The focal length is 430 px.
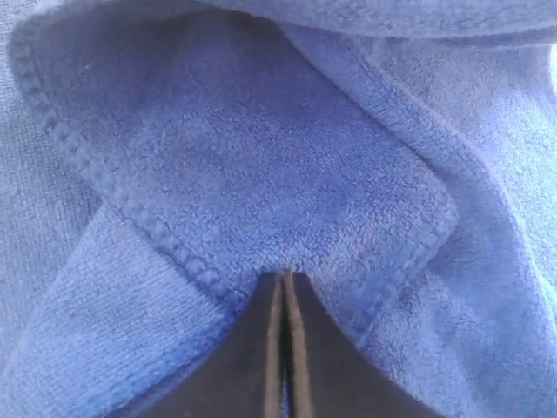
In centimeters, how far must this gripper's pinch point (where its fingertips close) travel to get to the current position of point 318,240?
2.8

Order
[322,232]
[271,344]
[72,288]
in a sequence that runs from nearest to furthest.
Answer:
[271,344] < [72,288] < [322,232]

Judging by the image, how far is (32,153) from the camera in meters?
0.128

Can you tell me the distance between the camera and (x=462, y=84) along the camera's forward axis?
0.199 m

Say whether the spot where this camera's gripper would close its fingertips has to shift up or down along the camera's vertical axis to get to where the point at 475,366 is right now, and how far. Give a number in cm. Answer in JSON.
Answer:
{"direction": "down", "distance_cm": 3.0}

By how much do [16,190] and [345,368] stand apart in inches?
4.12

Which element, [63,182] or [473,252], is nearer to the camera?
[63,182]

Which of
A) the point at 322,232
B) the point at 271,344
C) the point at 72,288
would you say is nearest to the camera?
the point at 271,344

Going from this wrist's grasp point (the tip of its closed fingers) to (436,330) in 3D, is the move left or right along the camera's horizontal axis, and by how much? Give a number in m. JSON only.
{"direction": "right", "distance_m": 0.055}

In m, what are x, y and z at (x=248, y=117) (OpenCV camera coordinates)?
(-0.010, -0.025, 0.150)

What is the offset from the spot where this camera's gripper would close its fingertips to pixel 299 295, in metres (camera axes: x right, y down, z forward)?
(0.004, -0.007, -0.020)

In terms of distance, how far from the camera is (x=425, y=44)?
0.645 ft

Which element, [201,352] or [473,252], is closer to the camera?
[201,352]

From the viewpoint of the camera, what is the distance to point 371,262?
141mm

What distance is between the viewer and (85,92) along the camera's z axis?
137 mm

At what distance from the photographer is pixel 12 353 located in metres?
0.109

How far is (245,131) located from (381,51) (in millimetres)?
74

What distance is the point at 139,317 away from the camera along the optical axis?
0.118 m

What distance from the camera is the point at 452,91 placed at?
0.641ft

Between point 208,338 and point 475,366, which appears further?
point 475,366

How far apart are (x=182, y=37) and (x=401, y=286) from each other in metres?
0.114

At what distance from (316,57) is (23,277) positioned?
0.112 meters

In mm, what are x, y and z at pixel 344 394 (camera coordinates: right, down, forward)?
(10, 31, 64)

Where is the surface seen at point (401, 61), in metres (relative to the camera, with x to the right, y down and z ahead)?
(0.055, -0.056, 0.189)

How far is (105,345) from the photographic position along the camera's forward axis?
4.42 inches

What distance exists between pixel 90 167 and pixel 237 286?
5.7 centimetres
